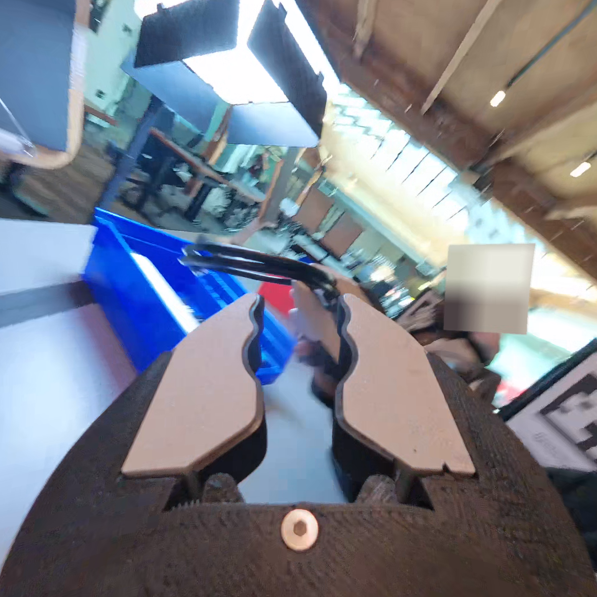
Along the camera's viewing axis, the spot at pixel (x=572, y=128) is 344 centimeters out.
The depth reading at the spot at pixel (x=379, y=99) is 481 centimeters.
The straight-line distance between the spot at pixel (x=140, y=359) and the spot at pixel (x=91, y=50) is 625 centimeters.
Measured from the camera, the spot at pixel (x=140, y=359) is 37 centimeters away.
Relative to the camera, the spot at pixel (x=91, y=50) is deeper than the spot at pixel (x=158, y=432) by 462 centimeters.
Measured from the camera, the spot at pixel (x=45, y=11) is 31 centimeters away.
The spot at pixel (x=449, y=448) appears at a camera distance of 6 centimeters.
